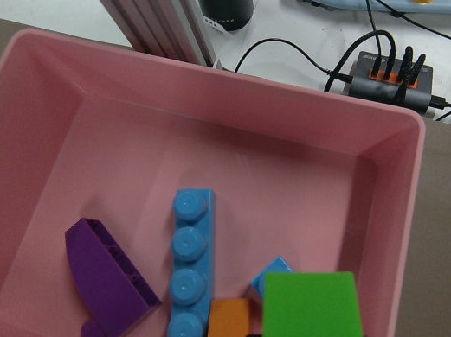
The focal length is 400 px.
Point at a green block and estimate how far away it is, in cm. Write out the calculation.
Pixel: (311, 308)
Opposite edges: (263, 311), (359, 311)
Span in the image = 359 − 263 = 96 px
Actual span ≈ 3.3 cm
Distance = focal length × actual span / span in the image = 400 × 3.3 / 96 = 13.8 cm
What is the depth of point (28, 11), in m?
0.582
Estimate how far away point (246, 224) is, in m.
0.361
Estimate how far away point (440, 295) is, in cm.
33.5
